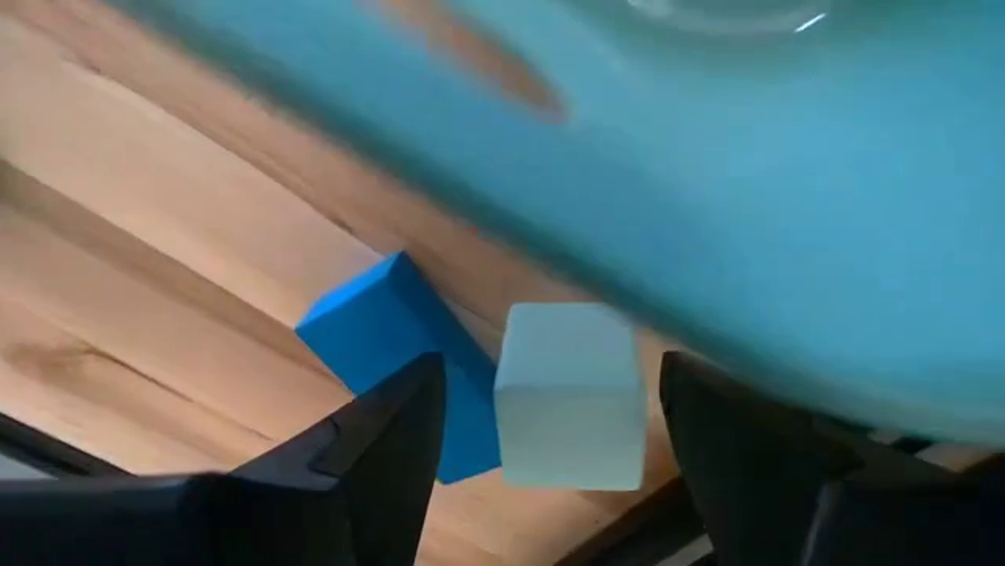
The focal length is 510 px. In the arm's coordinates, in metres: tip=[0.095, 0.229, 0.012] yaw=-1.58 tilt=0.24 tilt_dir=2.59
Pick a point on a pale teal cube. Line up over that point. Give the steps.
Pale teal cube: at (569, 392)
Going straight down, the gripper lands at: (562, 371)
Offset right in the picture ≈ 0.002 m
Offset up in the picture ≈ 0.002 m
Picture right, in the arm's axes = (cos(yaw), sin(yaw)) = (cos(-1.58), sin(-1.58)) = (-0.009, -1.000)
Picture up, in the arm's axes = (-sin(yaw), cos(yaw)) = (1.000, -0.009)
Move = offset right * picture right + offset up * picture up = 0.002 * (-0.009, -1.000) + 0.002 * (1.000, -0.009) = (0.002, -0.002) m
Goal = tip + move = (0.095, 0.229) + (0.002, -0.002) = (0.097, 0.227) m
Distance to move = sqrt(0.002^2 + (-0.002)^2) = 0.003 m
Lined up already (within 0.02 m)? 0.003 < 0.02, so yes
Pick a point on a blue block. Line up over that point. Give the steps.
Blue block: at (385, 329)
Going straight down, the gripper lands at: (562, 371)
Offset right in the picture ≈ -0.040 m
Offset up in the picture ≈ 0.003 m
Picture right, in the arm's axes = (cos(yaw), sin(yaw)) = (cos(-1.58), sin(-1.58)) = (-0.009, -1.000)
Picture up, in the arm's axes = (-sin(yaw), cos(yaw)) = (1.000, -0.009)
Move = offset right * picture right + offset up * picture up = -0.040 * (-0.009, -1.000) + 0.003 * (1.000, -0.009) = (0.003, 0.040) m
Goal = tip + move = (0.095, 0.229) + (0.003, 0.040) = (0.098, 0.269) m
Distance to move = sqrt(0.003^2 + 0.040^2) = 0.040 m
Lined up already (within 0.02 m)? 0.040 >= 0.02, so no
